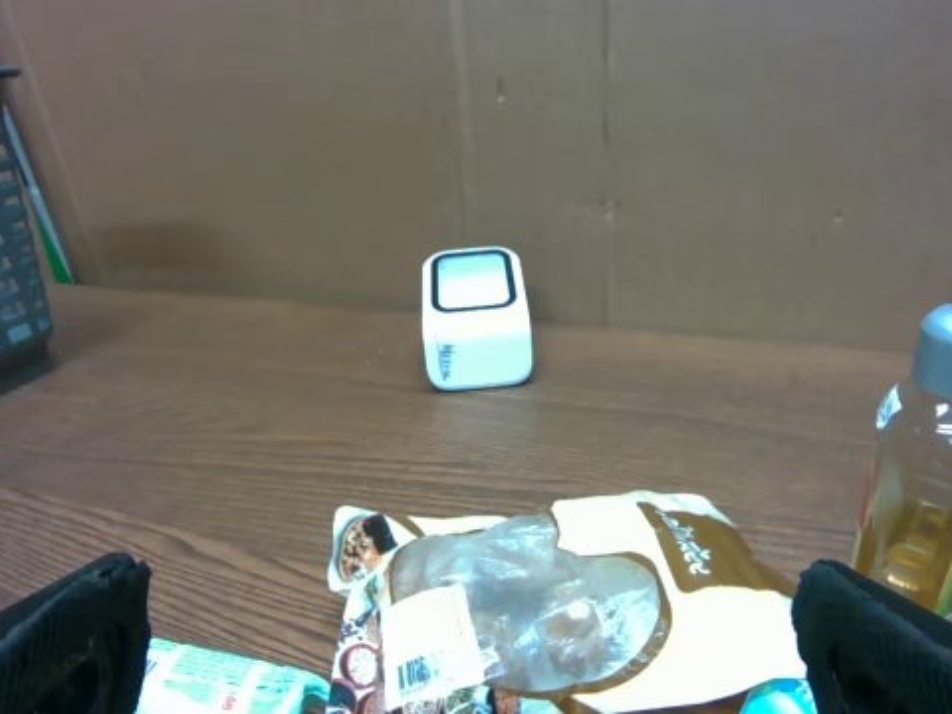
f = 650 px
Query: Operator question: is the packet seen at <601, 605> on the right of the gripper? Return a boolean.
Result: True
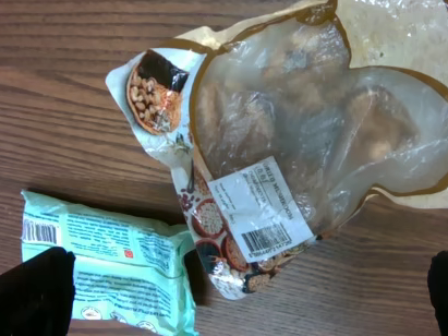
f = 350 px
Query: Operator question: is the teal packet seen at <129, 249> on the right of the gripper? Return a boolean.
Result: False
